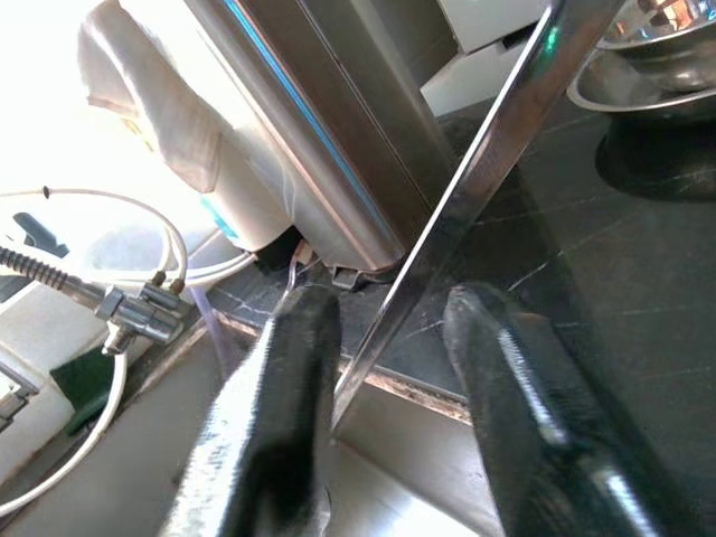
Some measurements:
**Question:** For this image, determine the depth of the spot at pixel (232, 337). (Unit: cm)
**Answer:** 44.4 cm

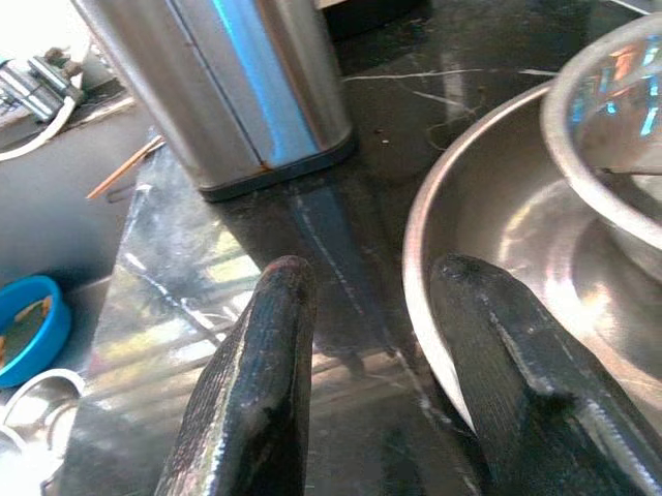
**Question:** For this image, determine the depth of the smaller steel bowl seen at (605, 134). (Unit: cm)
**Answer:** 14.3 cm

